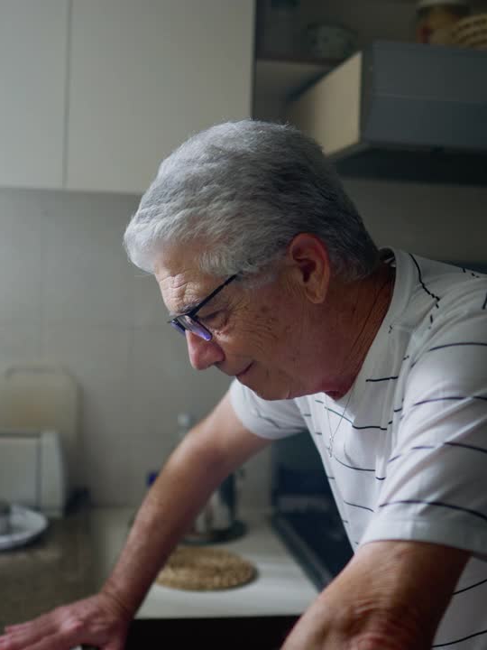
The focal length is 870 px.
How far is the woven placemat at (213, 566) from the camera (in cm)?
181.0
